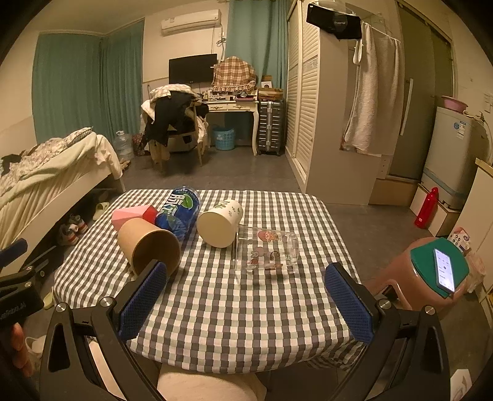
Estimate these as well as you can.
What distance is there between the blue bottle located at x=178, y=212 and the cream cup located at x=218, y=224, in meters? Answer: 0.077 m
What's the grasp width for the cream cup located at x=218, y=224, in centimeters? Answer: 8.9 cm
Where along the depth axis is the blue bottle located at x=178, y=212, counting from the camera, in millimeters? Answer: 323 mm
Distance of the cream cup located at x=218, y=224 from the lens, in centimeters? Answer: 31.3 cm
